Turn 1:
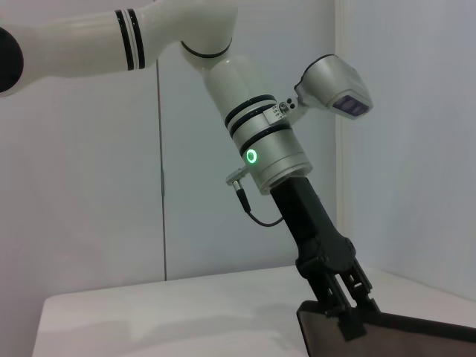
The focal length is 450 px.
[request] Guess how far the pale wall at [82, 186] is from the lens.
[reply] 68.9 cm
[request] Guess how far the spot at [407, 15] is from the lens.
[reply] 69.2 cm
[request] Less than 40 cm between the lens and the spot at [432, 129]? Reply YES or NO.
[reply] NO
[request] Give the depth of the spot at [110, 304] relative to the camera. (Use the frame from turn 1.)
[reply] 64.2 cm
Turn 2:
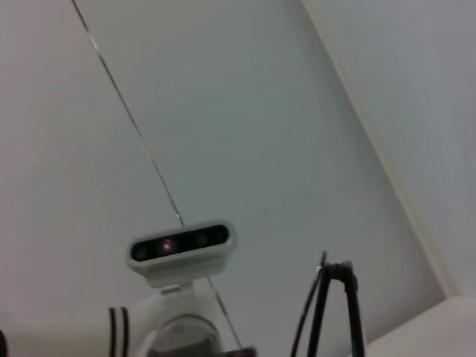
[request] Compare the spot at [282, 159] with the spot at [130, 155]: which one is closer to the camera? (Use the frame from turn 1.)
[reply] The spot at [282, 159]
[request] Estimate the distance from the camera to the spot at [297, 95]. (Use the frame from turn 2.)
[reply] 72.1 cm
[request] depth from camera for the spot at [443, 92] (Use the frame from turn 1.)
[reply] 65.0 cm
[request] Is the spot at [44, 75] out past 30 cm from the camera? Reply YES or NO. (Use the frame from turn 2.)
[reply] YES
